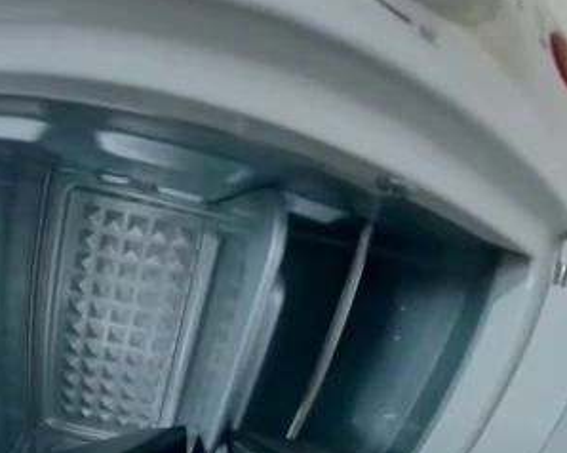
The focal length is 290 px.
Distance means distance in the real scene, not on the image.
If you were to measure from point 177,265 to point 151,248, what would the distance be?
31 mm

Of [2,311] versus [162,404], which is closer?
[2,311]

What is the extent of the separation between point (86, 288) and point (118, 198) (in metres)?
0.097

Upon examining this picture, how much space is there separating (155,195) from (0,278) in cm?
15.6

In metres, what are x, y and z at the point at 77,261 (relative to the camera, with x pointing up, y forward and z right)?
(-0.028, 0.227, -0.196)

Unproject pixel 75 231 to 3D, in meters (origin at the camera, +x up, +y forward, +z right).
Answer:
(0.003, 0.219, -0.188)

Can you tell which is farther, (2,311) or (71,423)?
(71,423)

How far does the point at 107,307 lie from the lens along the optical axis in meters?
0.240

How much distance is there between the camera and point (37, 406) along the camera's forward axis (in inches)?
7.50

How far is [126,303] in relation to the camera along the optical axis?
24.7 centimetres

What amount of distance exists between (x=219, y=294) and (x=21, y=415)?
24.5cm

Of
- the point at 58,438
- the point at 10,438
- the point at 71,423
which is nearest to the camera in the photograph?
the point at 10,438

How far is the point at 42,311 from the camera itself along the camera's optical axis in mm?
195

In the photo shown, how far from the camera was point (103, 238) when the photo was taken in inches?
9.33

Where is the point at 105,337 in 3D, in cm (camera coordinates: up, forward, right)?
(-11.2, 24.0, -18.0)

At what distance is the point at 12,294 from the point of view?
6.72 inches

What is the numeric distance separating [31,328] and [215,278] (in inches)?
7.33

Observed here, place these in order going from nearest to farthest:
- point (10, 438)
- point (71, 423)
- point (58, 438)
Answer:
1. point (10, 438)
2. point (58, 438)
3. point (71, 423)

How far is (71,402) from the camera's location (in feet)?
0.744

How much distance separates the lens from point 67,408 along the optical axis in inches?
8.84

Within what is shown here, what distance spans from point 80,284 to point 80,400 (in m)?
0.147

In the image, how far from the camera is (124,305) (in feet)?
0.808
